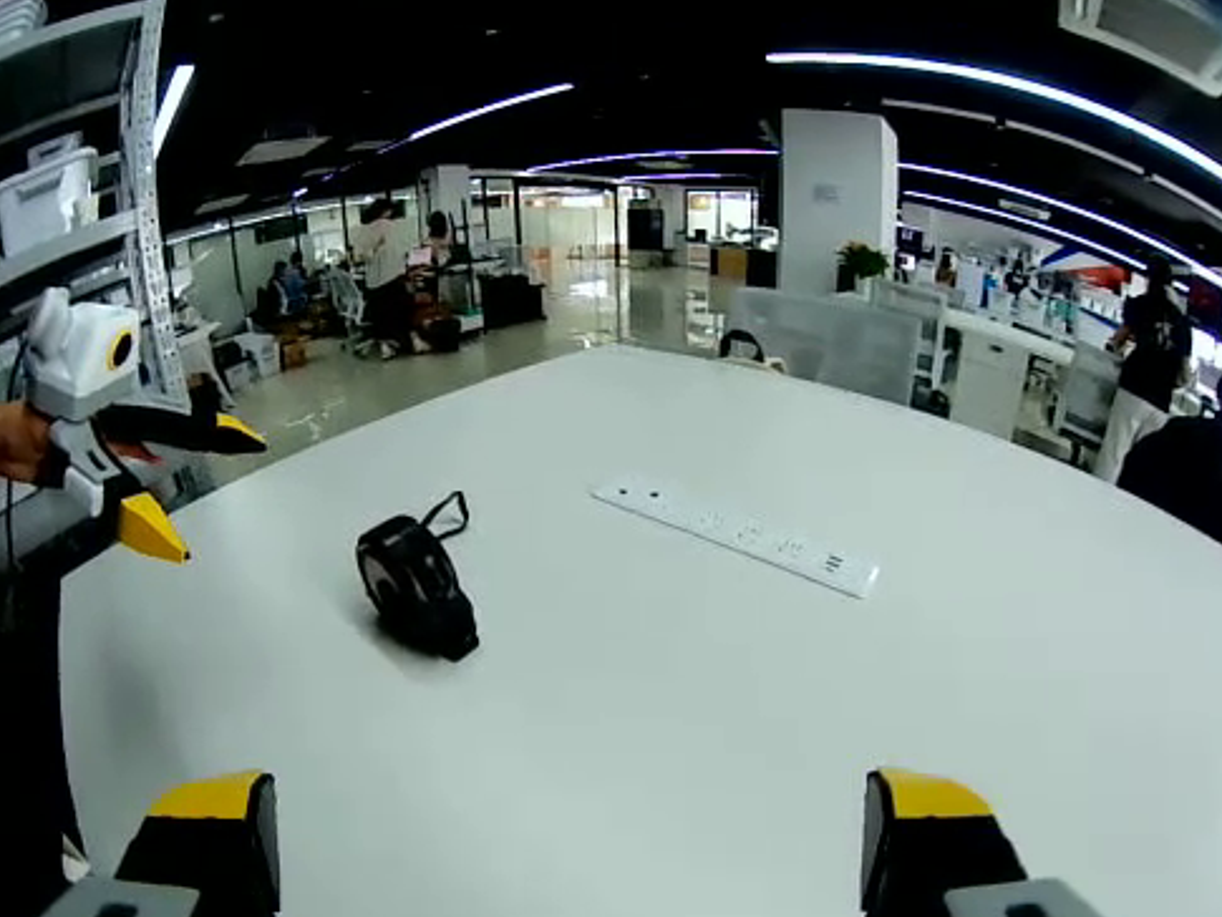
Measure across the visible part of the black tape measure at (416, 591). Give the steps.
Actual size ≈ 9.6 cm
Edge pixels: (411, 518), (421, 651)
Apparent size = √((421 − 411)² + (651 − 518)²) = 133 px
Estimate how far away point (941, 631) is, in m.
0.352
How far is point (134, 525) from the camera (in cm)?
21.3
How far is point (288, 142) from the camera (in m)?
3.635
